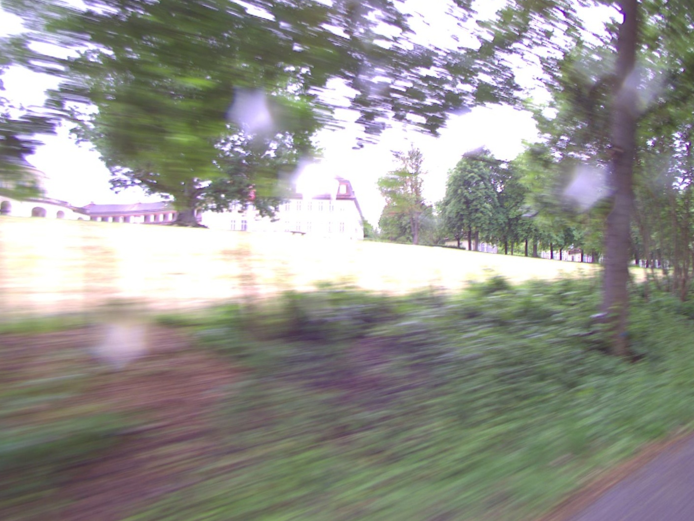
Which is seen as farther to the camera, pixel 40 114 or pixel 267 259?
pixel 267 259

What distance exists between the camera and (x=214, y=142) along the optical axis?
825cm

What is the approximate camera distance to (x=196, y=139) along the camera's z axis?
762 cm

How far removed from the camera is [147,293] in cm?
966

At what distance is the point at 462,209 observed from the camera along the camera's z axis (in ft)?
236

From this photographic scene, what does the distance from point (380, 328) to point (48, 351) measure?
12.6ft

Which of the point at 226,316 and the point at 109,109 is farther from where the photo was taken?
the point at 226,316

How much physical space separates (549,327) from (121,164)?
7.13 m

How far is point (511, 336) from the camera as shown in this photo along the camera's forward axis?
6.67m

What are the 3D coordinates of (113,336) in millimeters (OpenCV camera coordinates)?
(-2432, 764, 5321)

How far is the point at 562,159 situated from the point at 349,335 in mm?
8070

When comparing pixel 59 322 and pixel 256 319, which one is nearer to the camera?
pixel 59 322

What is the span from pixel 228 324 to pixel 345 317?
1.59 metres

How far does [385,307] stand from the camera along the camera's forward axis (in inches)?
304

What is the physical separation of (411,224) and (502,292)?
67.6 meters

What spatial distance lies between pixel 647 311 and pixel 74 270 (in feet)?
44.6

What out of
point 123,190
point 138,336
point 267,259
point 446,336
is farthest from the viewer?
point 123,190

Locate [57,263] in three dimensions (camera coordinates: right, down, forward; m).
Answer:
(-8.03, 0.09, 14.27)

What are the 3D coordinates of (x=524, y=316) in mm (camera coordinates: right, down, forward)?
(3158, 960, 8520)

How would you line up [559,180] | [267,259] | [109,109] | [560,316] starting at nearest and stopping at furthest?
[109,109], [560,316], [559,180], [267,259]

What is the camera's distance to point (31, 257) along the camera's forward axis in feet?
49.2

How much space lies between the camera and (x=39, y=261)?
46.5 feet

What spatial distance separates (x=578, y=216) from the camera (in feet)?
43.8
